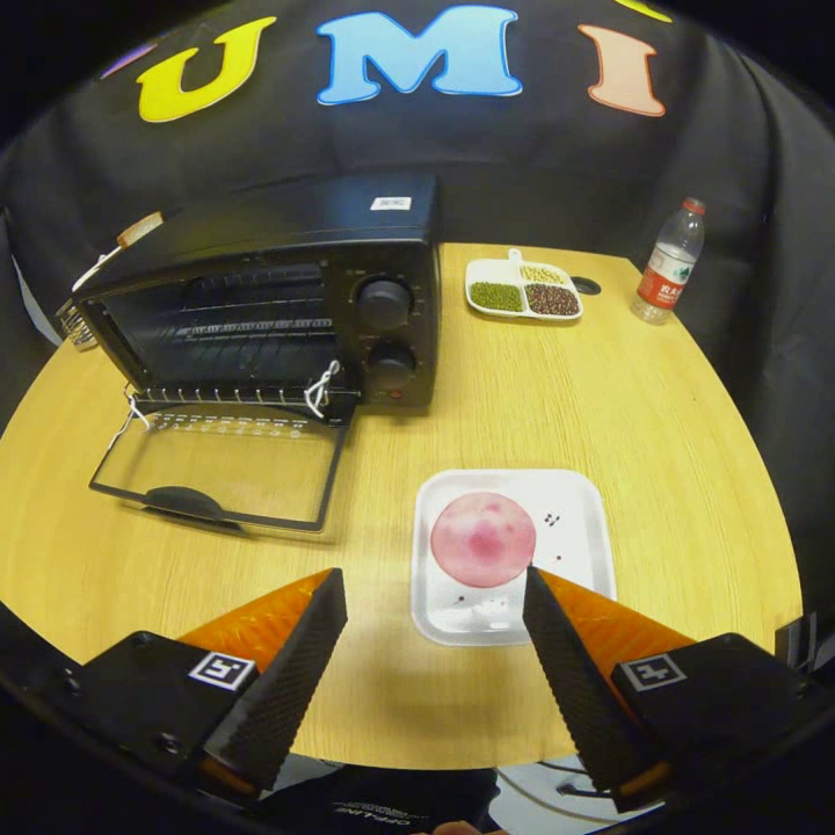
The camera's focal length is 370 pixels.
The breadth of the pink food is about eight centimetres.
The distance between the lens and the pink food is twenty-eight centimetres.
